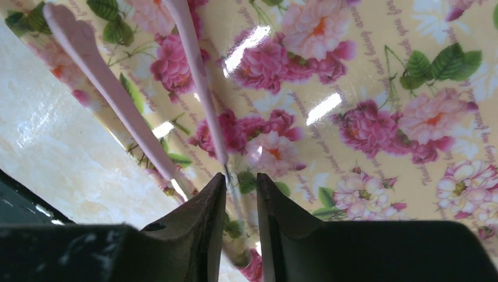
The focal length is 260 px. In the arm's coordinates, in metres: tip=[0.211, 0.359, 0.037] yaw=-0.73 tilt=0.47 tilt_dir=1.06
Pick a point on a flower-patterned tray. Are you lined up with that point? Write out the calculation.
Flower-patterned tray: at (355, 80)
Going straight down, the gripper lands at: (245, 165)
Error right in the image: about 0.059 m
Error up in the image: about 0.056 m
Image right, in the arm's axes = (cos(yaw), sin(yaw)) = (cos(-0.73), sin(-0.73)) = (0.745, -0.667)
Image up, in the arm's axes = (-sin(yaw), cos(yaw)) = (0.667, 0.745)
Move = error right * image right + error up * image up = 0.059 * (0.745, -0.667) + 0.056 * (0.667, 0.745) = (0.081, 0.002) m
New position = tip + move = (0.211, 0.359) + (0.081, 0.002) = (0.292, 0.361) m
Length of the move = sqrt(0.081^2 + 0.002^2) = 0.081 m
Lined up (within 0.02 m)? 0.081 >= 0.02, so no
